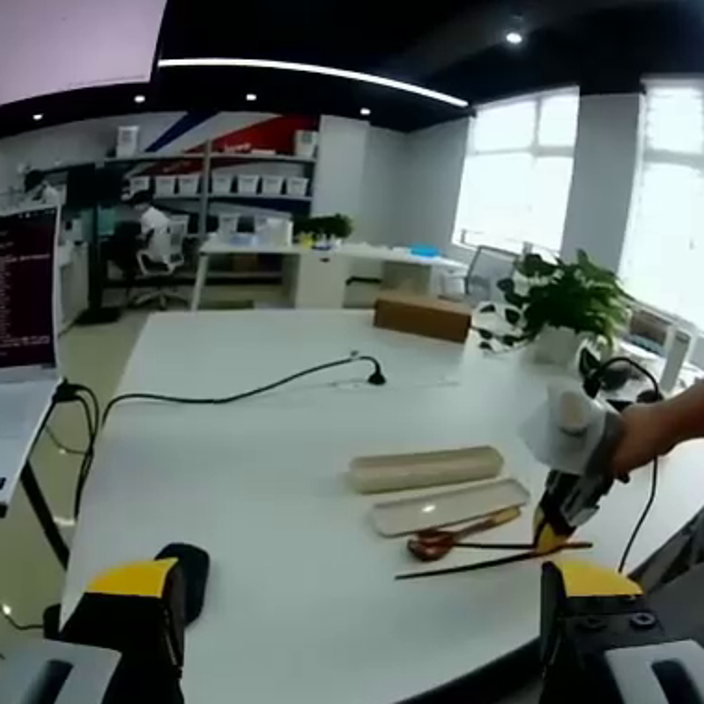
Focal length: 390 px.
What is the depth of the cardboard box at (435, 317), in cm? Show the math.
Physical span ≈ 30.4 cm
Edges: (375, 306), (470, 324)
Span in the image = sqrt((470 - 375)^2 + (324 - 306)^2) = 97 px
Depth = focal length * physical span / span in the image = 390 * 30.4 / 97 = 122.2 cm
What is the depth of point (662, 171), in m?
2.119
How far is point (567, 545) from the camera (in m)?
0.446
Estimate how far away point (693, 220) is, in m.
1.970
